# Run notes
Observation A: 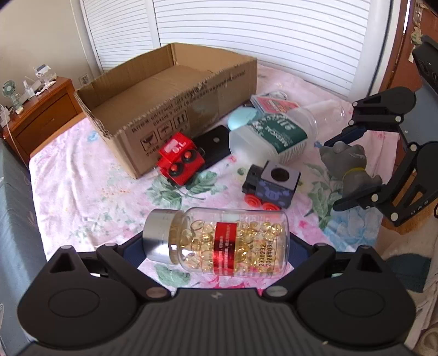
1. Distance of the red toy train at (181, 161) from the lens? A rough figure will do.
Approximately 22 cm.
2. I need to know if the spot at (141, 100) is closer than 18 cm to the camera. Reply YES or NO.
NO.
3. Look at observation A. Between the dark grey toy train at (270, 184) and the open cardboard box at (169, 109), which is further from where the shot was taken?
The open cardboard box.
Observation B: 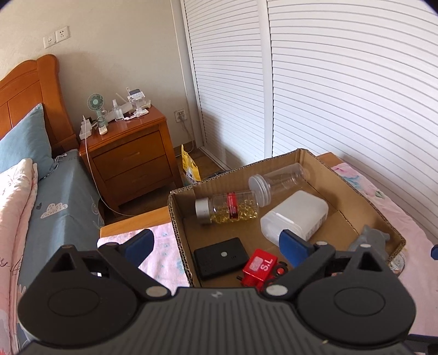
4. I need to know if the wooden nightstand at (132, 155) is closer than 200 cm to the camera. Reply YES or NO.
YES.
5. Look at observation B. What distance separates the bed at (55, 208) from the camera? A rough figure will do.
Approximately 56 cm.
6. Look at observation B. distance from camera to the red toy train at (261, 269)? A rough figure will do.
Approximately 21 cm.
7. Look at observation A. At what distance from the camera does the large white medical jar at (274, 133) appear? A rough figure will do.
Approximately 22 cm.
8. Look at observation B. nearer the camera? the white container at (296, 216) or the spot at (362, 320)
The spot at (362, 320).
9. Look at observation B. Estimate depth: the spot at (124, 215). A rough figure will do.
Approximately 110 cm.
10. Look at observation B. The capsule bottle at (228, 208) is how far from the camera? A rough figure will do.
Approximately 29 cm.
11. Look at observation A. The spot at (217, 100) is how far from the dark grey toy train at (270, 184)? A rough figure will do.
Approximately 16 cm.
